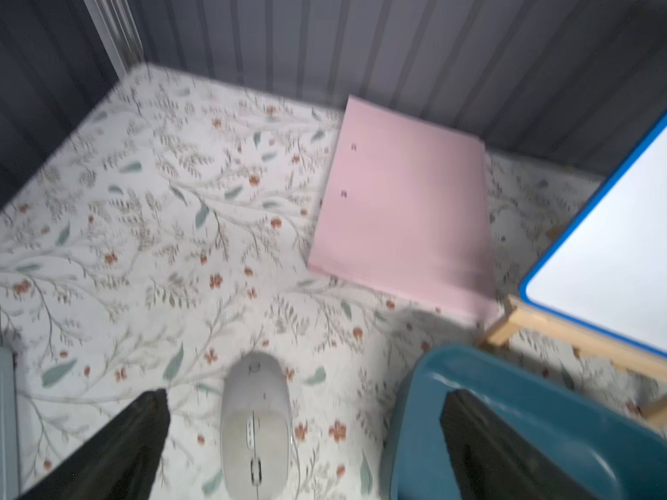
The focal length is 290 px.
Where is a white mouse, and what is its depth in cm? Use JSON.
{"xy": [256, 419], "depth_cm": 25.0}
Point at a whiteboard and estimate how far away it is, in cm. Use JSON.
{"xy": [627, 274], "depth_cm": 23.9}
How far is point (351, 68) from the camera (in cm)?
48.1
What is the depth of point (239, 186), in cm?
41.7
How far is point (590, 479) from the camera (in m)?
0.28
